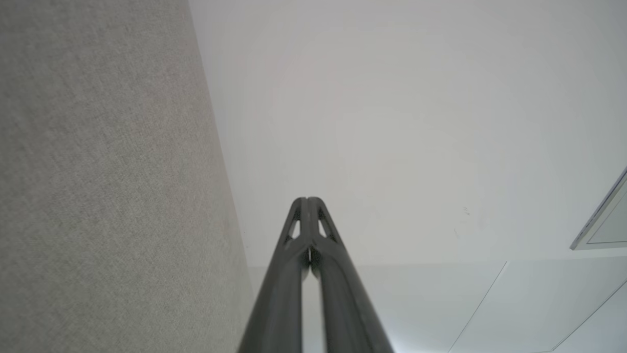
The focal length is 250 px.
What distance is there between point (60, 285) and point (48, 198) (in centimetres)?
5.3

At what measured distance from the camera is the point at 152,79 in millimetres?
217

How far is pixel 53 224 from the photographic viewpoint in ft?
0.446

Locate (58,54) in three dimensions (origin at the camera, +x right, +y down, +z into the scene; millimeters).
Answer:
(-149, -71, 133)

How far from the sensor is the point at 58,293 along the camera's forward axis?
0.140 metres

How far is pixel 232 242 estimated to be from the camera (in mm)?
421

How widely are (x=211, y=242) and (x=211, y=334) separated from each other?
0.402 ft

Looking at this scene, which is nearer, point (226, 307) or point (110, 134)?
point (110, 134)

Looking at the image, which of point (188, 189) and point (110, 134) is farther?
point (188, 189)

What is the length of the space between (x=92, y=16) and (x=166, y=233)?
0.602 ft

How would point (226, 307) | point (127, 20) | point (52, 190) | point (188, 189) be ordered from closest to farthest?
point (52, 190)
point (127, 20)
point (188, 189)
point (226, 307)

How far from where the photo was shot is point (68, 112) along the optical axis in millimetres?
142

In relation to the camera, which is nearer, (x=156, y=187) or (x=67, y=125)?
(x=67, y=125)

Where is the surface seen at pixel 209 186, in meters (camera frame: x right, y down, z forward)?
(-0.139, 0.012, 0.334)

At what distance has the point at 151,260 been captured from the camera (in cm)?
21.9

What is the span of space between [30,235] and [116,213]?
57 mm

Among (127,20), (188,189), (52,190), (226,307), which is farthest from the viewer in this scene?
(226,307)

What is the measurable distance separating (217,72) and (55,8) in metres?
0.408

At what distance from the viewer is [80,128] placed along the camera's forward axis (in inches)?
5.91

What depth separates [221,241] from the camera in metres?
0.372

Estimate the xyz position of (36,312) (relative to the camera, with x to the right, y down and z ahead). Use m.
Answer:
(-0.151, 0.075, 0.128)

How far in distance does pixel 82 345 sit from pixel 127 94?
17.8cm

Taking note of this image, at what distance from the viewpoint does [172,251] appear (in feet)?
0.815
